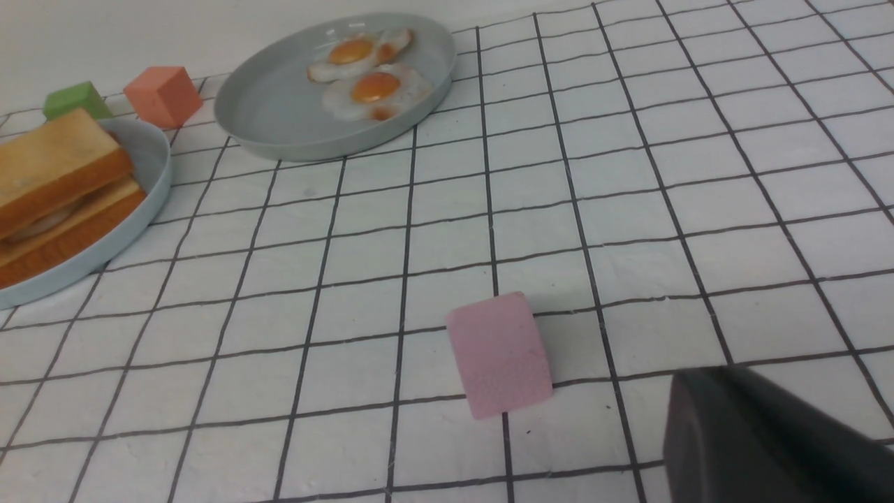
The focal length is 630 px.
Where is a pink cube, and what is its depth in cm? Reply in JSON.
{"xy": [499, 354], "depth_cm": 24.9}
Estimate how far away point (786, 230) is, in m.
0.31
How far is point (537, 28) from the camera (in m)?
0.52
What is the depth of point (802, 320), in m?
0.27
